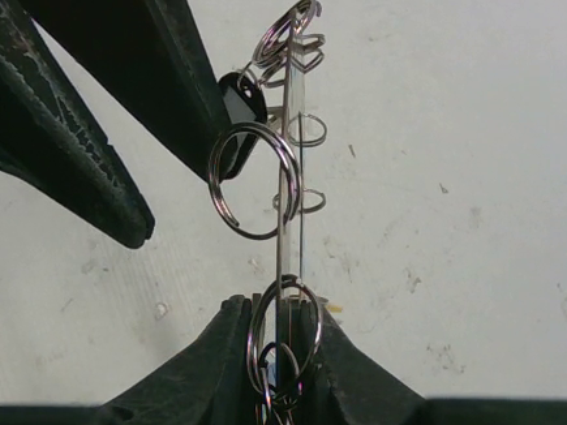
- What is the range offset of the spot at pixel (378, 185) behind the spot at pixel (74, 3) (mm)? Reply in plain English.
- About 377 millimetres further away.
- Is the gap between the camera and the spot at pixel (333, 292) smaller than 900 millimetres?
- yes
- How far apart are the spot at pixel (378, 185) and the spot at pixel (389, 128) in real space, point to point (mm)? Reply in plain English.
- They're about 60 millimetres apart.
- How much distance separates the camera from the spot at pixel (493, 252) (mm)? Reply in plain English.
- About 508 millimetres.
- the depth at the spot at pixel (432, 411) (mm)? Reply in plain English.
- I'd say 34 millimetres.
- Give me the depth of the spot at pixel (4, 179). (Unit: mm) Reply in plain English.
- Looks like 402 millimetres.
- Is the separation between the spot at pixel (389, 128) and the camera under 300 millimetres?
- no
- Now find how far the spot at pixel (493, 252) is from the spot at pixel (4, 179). (Unit: mm) Reply in plain English.
- About 406 millimetres, straight-line.
